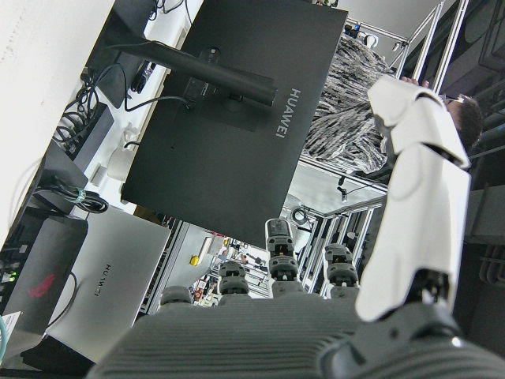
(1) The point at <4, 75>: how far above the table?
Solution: It's 0 mm up.
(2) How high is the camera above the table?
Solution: It's 290 mm up.
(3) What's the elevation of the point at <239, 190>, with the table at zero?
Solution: Its height is 267 mm.
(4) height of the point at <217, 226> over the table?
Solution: It's 255 mm up.
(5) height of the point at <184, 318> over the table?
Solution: Its height is 286 mm.
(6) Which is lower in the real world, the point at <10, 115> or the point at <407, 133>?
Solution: It's the point at <10, 115>.
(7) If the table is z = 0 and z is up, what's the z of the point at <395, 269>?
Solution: It's 330 mm up.
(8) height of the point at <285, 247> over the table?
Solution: Its height is 320 mm.
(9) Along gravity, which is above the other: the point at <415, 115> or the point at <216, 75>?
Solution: It's the point at <415, 115>.
